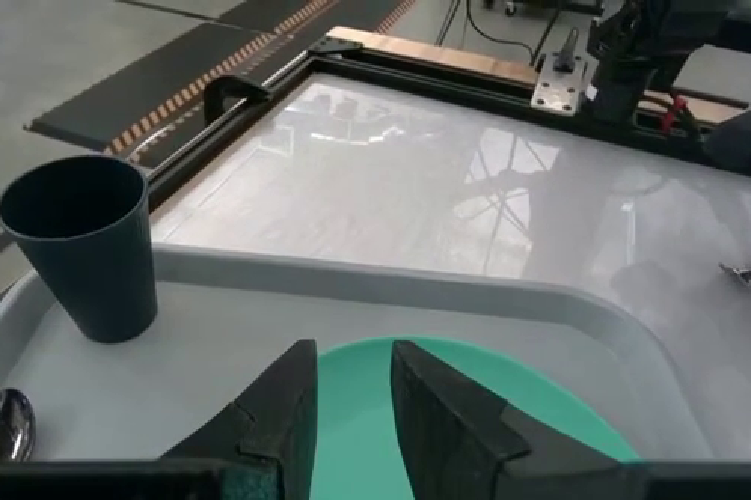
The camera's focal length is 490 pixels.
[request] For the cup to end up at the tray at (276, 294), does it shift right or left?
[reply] Right.
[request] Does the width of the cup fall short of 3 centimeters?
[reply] No.
